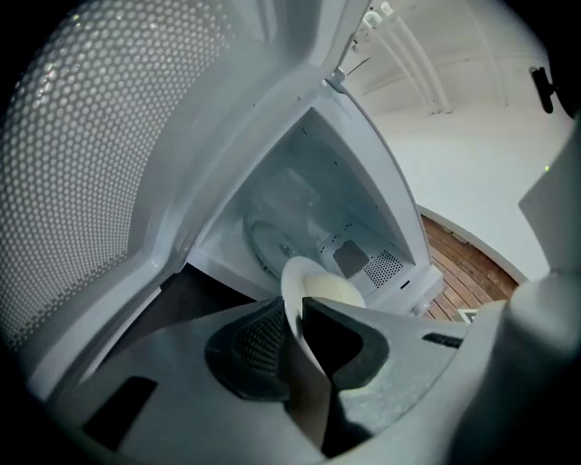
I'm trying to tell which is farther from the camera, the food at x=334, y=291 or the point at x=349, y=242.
the point at x=349, y=242
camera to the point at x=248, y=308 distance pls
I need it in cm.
~8.2 centimeters
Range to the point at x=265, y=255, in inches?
~9.1 inches
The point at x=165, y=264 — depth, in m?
~0.084 meters
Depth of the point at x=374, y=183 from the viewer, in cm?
~12.1 centimeters
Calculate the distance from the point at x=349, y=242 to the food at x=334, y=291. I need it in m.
~0.246 meters
